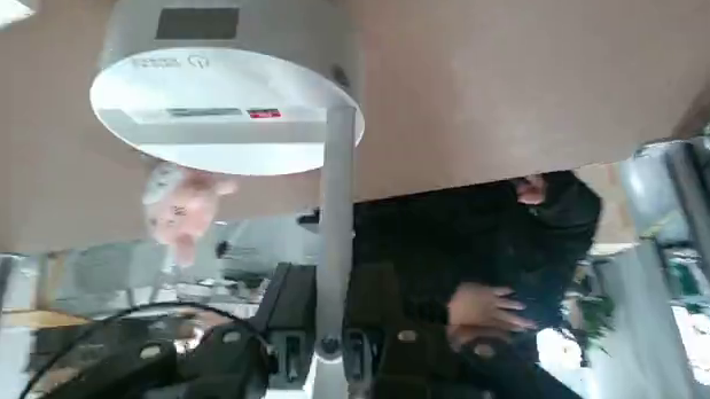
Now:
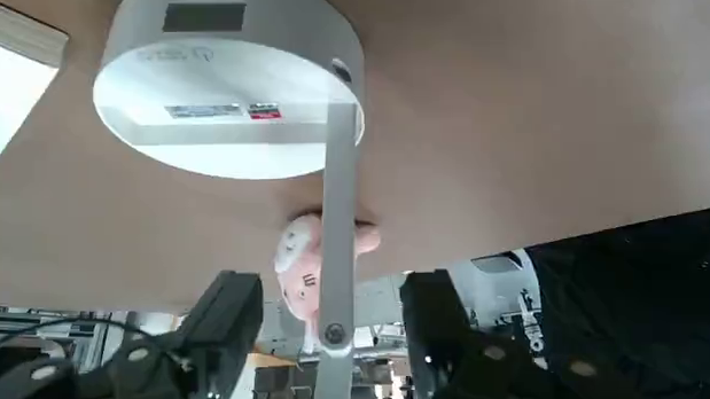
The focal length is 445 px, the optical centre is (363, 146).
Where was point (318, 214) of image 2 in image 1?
hidden
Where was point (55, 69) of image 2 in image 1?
[31, 10]
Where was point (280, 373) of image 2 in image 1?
[71, 332]
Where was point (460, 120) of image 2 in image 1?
hidden
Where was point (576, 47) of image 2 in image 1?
[406, 68]
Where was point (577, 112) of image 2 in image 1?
[400, 107]
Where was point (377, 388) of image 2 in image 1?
[182, 343]
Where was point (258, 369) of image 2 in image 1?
[41, 330]
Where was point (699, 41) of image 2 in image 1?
[471, 78]
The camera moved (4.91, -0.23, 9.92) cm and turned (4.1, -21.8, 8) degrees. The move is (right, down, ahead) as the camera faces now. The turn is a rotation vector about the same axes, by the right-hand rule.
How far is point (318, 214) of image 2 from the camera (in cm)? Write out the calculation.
In image 1: hidden, so can't triangulate
Estimated depth: about 40.0 cm
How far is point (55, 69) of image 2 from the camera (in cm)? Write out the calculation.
In image 1: (31, 10)
Lens distortion: small
With the camera's turn undone = (31, 10) rotated by (-4.1, 21.8, -8) degrees = (237, 93)
Disparity in x = 237 - 55 = 182 px
Pixels from centre = 237 - 363 = -126 px
Depth = (focal length * move right - pixels from centre * move ahead) / disparity = (445 * 4.91 - (-126) * 9.92) / 182 = (2184.95 - (-1249.92)) / 182 = 3434.87 / 182 = 18.9 cm
